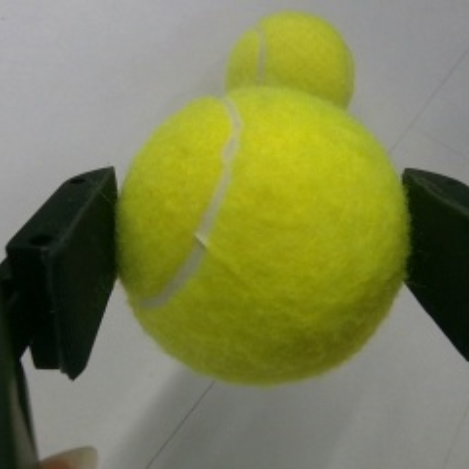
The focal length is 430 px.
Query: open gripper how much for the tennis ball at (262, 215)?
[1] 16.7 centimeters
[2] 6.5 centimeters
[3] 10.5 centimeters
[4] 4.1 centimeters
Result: 2
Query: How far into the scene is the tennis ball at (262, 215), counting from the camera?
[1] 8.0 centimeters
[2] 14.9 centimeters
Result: 1
